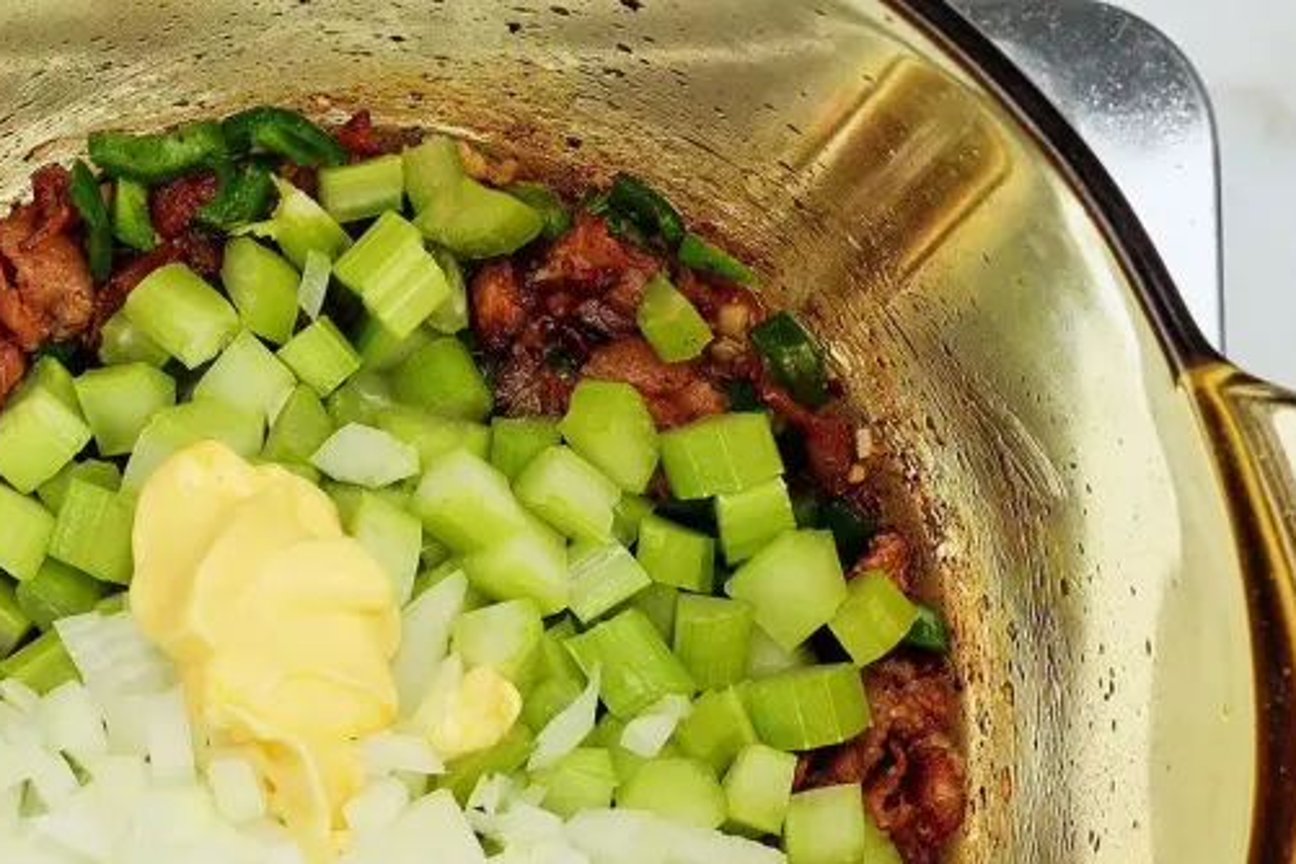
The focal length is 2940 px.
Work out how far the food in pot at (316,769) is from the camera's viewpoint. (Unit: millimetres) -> approx. 431 mm
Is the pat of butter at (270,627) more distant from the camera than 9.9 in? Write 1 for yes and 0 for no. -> 1
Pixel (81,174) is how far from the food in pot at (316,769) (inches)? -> approx. 4.1 in
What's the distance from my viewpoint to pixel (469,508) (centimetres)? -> approx. 45.1 cm
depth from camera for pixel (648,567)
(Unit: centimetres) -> approx. 45.6 cm
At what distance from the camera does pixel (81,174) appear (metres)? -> approx. 0.461 m
